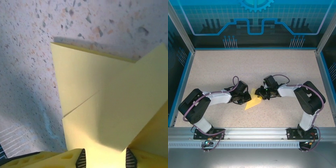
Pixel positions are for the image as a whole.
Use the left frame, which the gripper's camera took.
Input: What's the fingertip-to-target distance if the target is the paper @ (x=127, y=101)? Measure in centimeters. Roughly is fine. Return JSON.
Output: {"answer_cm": 4}
